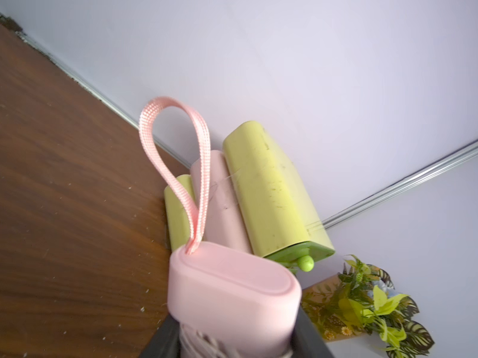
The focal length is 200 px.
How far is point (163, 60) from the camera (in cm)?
41.9
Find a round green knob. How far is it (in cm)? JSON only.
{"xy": [305, 261], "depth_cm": 28.9}
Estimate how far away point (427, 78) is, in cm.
48.8
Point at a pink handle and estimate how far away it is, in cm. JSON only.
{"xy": [158, 103], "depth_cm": 8.9}
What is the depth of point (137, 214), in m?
0.34
